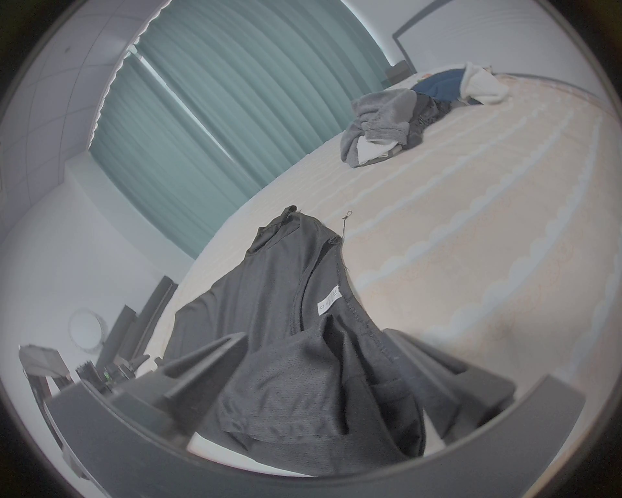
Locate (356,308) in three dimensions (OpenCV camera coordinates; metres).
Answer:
(0.041, 0.053, 0.140)

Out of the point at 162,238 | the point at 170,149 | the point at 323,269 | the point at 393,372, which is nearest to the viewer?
the point at 393,372

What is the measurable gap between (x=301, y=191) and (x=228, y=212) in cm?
166.0

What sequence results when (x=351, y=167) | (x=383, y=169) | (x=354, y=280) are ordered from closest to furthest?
1. (x=354, y=280)
2. (x=383, y=169)
3. (x=351, y=167)

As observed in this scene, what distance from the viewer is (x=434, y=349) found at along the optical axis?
0.086 meters

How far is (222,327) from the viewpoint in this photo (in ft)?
0.843

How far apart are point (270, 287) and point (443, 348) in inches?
8.70

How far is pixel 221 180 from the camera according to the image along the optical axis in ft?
5.258

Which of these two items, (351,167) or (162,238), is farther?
(162,238)

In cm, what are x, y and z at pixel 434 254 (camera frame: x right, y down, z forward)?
(11.2, 0.6, 12.9)

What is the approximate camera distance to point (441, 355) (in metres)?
0.080

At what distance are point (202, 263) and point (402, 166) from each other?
96.9 cm

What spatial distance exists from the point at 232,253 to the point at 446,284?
1.841 ft

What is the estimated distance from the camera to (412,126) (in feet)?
0.887

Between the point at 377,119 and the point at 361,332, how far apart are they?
37.2cm

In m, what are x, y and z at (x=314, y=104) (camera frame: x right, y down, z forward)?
(0.038, -1.241, 1.177)

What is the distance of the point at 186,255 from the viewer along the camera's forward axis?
7.292 ft

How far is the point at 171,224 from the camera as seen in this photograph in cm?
191.2

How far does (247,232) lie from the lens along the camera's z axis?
577 mm

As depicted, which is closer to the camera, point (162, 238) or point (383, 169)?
point (383, 169)

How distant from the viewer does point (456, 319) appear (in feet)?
0.288

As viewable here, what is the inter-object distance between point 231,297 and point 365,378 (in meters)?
0.292
